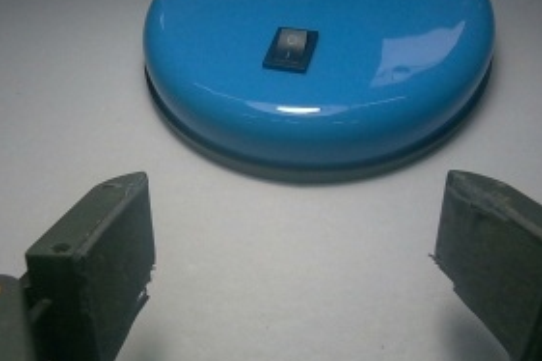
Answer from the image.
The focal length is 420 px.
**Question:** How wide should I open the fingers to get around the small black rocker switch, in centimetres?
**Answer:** 1.4 cm.

